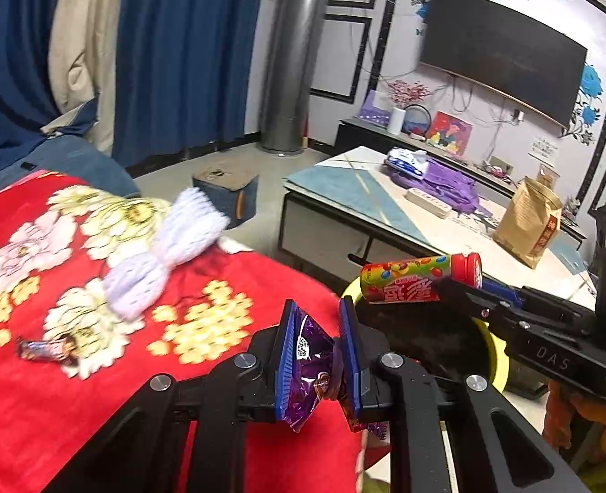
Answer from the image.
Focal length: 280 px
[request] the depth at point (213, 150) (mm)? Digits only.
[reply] 2083
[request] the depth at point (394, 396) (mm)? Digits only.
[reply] 63
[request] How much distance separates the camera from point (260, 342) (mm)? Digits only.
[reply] 90
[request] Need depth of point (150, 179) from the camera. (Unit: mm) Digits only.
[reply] 1613
